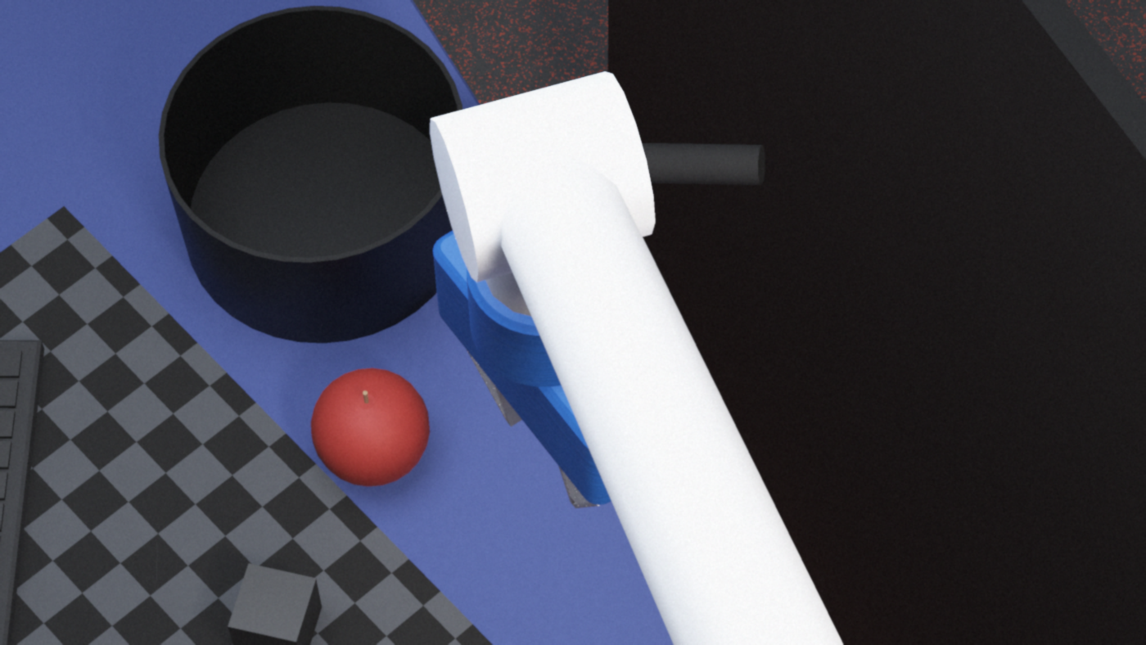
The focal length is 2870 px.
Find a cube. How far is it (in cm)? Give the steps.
Position in the image: (275, 608)
Edges: (235, 602), (317, 620)
Size in pixels = sqrt((317 - 235)^2 + (620 - 602)^2) = 84 px
Real size: about 4.6 cm
Depth = focal length * real size / size in pixels = 2870 * 4.6 / 84 = 157.2 cm
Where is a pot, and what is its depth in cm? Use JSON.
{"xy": [332, 171], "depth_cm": 168.8}
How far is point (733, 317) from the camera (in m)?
2.317
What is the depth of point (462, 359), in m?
1.630
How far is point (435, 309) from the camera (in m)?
1.646
